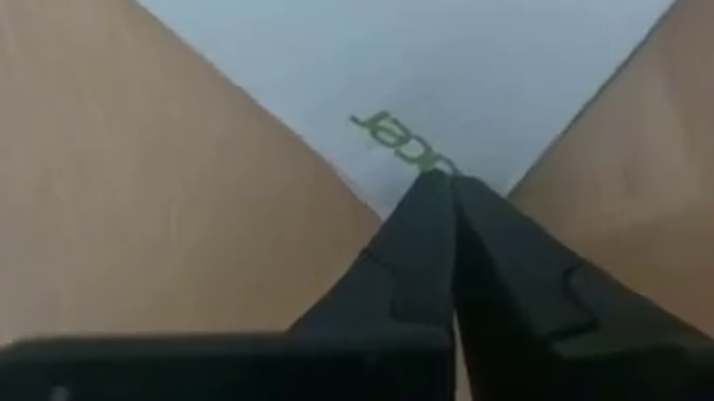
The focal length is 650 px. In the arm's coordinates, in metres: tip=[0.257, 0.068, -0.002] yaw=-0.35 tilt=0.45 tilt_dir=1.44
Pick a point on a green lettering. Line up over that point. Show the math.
Green lettering: at (402, 135)
Going straight down, the gripper lands at: (458, 214)
Offset right in the image ≈ -0.009 m
Offset up in the image ≈ 0.015 m
Image right, in the arm's axes = (cos(yaw), sin(yaw)) = (cos(-0.35), sin(-0.35)) = (0.939, -0.343)
Image up, in the arm's axes = (-sin(yaw), cos(yaw)) = (0.343, 0.939)
Move = offset right · image right + offset up · image up = -0.009 · (0.939, -0.343) + 0.015 · (0.343, 0.939) = (-0.003, 0.017) m
Target = tip + move = (0.257, 0.068) + (-0.003, 0.017) = (0.254, 0.085) m
Distance to move = √((-0.003)² + 0.017²) = 0.017 m
Lined up already (within 0.02 m)? 0.017 < 0.02, so yes
